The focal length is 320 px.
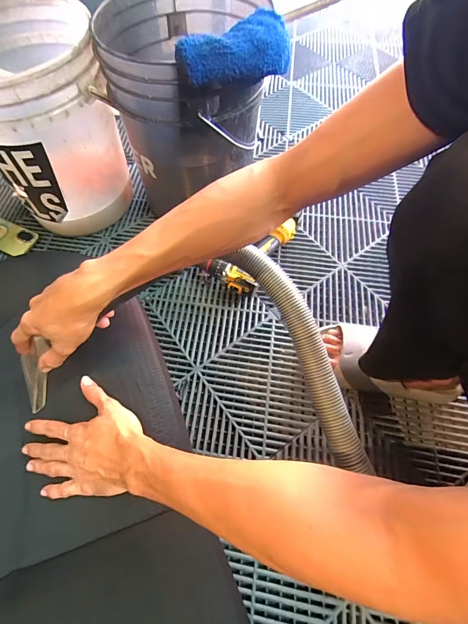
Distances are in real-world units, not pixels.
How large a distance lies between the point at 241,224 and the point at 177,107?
26.4 centimetres

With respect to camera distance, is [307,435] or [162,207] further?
[162,207]

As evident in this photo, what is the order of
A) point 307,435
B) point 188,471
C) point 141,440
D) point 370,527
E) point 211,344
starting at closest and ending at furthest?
point 370,527 < point 188,471 < point 141,440 < point 307,435 < point 211,344

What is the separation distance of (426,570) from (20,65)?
960mm

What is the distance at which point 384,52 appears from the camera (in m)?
1.166

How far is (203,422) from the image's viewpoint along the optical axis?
59.1cm

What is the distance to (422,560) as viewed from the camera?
203 millimetres

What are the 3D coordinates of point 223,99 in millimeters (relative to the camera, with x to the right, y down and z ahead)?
(-20, -333, 473)

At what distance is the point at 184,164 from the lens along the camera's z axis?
0.573m

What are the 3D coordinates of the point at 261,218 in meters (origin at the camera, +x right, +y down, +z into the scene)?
(0.027, -0.107, 0.352)

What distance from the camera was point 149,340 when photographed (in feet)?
1.511

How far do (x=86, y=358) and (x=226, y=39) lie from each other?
46.6 centimetres

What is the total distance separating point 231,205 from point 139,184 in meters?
0.582

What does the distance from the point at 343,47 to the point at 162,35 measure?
0.828 m

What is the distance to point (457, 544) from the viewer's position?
194 mm

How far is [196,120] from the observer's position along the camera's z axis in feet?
1.603

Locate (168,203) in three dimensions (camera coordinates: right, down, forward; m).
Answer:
(-0.158, -0.253, 0.701)

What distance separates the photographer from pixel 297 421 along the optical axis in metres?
0.597

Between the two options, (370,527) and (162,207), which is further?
(162,207)

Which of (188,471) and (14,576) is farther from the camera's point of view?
(14,576)

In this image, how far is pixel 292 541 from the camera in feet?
0.799

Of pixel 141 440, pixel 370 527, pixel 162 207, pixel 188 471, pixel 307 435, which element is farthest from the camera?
pixel 162 207

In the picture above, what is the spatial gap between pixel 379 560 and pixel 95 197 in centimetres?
73.1
